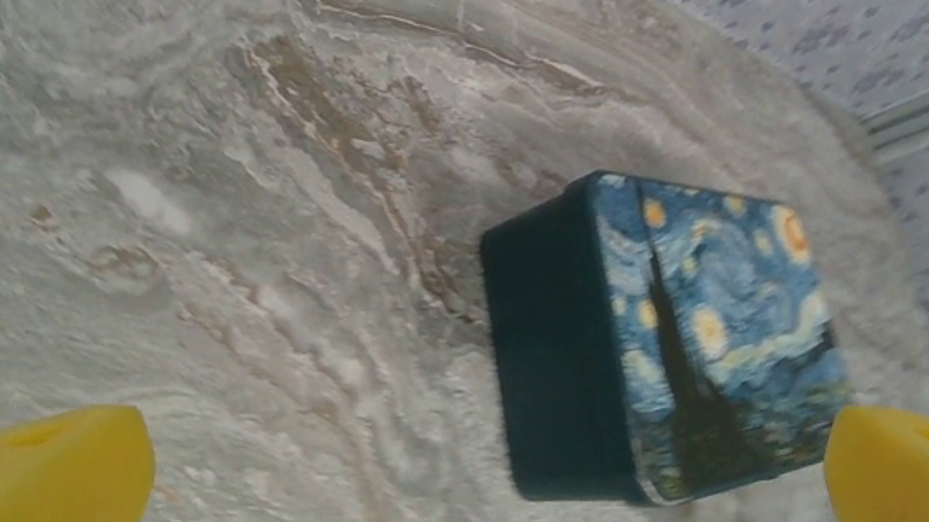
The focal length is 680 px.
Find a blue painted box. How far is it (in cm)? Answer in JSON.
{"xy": [670, 365], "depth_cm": 26.4}
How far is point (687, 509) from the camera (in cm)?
35.0
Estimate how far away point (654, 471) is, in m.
0.239
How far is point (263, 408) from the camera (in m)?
0.238
